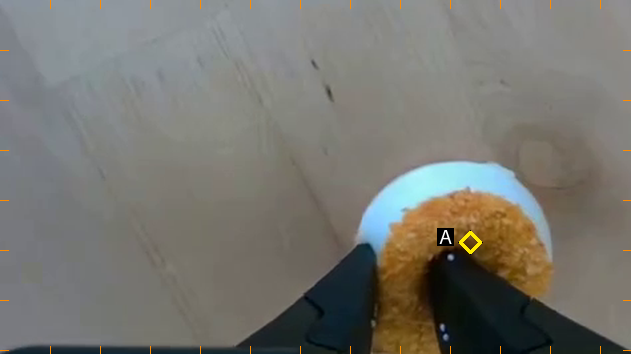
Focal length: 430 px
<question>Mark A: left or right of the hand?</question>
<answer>right</answer>
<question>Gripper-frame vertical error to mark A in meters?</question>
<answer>0.014 meters up</answer>
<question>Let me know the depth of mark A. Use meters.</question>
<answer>0.090 meters</answer>
